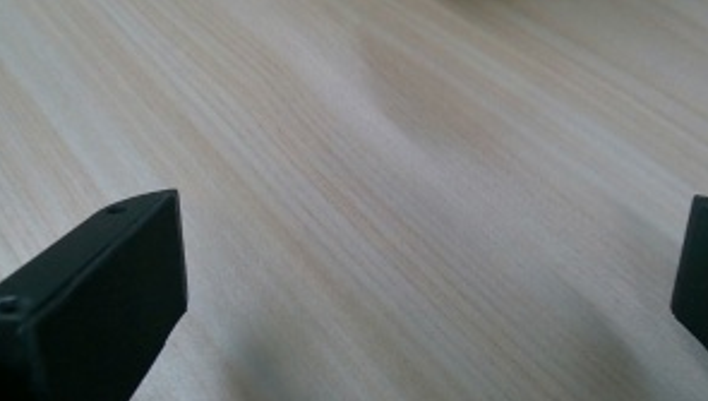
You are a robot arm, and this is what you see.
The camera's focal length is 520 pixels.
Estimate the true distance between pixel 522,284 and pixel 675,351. 0.034 meters.
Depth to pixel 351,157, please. 0.132 meters.
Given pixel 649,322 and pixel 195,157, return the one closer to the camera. Pixel 649,322.
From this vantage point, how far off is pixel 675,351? 0.108 meters.
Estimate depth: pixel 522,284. 0.116 meters.
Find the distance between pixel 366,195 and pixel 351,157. 0.011 meters.
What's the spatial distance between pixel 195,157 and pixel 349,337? 0.061 meters.
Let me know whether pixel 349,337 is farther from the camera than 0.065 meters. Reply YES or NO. YES.
